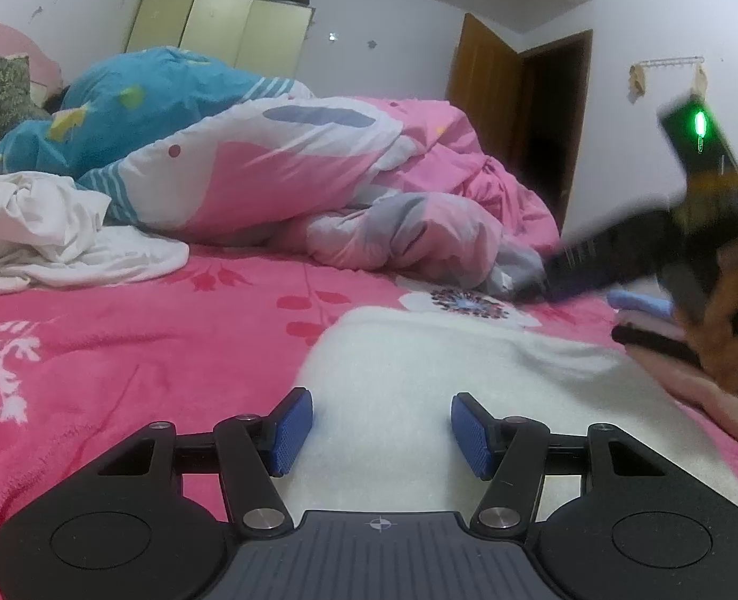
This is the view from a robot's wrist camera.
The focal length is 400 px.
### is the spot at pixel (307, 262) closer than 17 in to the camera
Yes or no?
No.

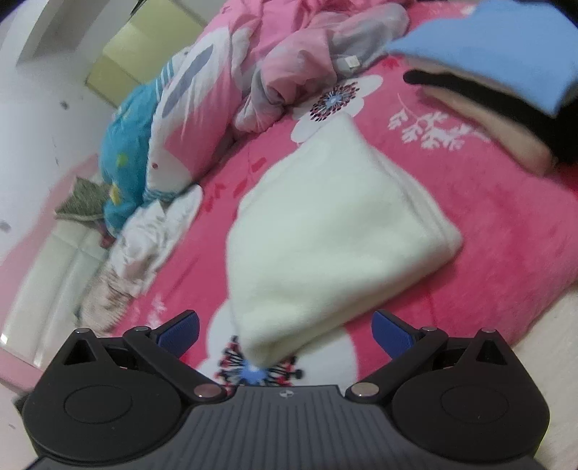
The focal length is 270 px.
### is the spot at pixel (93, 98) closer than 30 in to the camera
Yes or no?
No.

